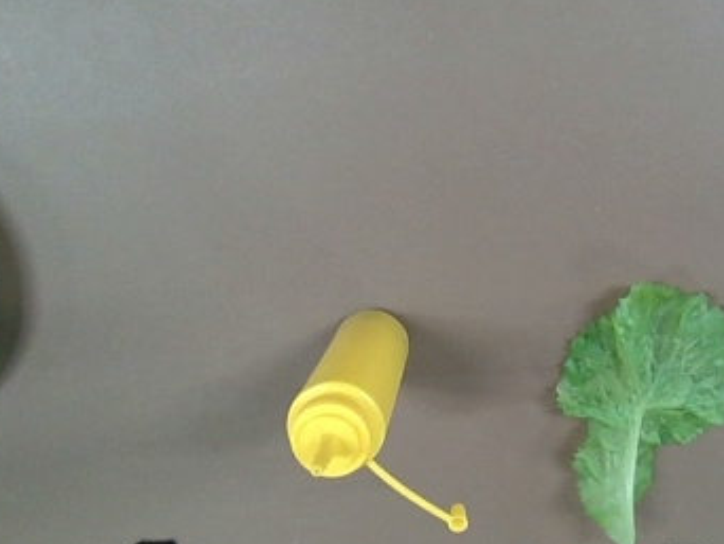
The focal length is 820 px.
The range from the camera to the point at (379, 305) is fifty-two centimetres.
Given the point at (602, 83) and the point at (94, 523), the farther one from the lens is the point at (94, 523).
The picture puts the lettuce leaf at (659, 382) at a depth of forty-nine centimetres.
